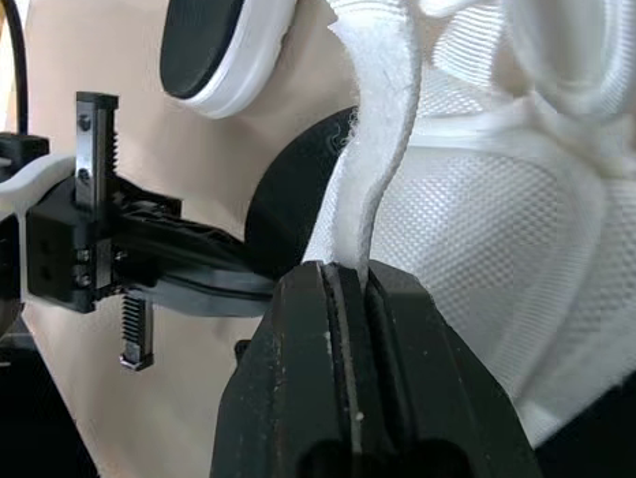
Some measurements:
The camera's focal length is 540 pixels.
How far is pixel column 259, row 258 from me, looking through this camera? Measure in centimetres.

Approx. 20 cm.

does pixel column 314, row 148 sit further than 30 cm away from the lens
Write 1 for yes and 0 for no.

0

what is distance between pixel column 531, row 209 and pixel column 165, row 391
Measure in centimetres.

Approx. 22 cm.

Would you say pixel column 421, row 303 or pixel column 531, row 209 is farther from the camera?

Pixel column 531, row 209.

